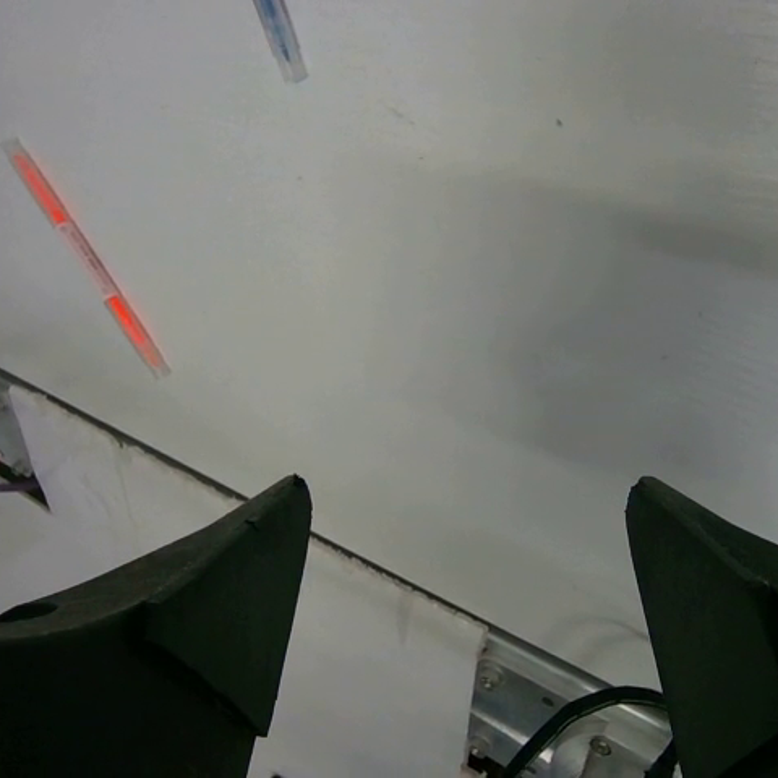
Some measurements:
lateral gap from the jaws to the blue pen at (277,36)	7 cm to the left
the blue pen at (277,36) approach depth from fingertips	18 cm
L/R offset from the jaws to the orange pen at (88,261)	22 cm to the left
forward reach from the gripper tips to the orange pen at (88,261)	22 cm
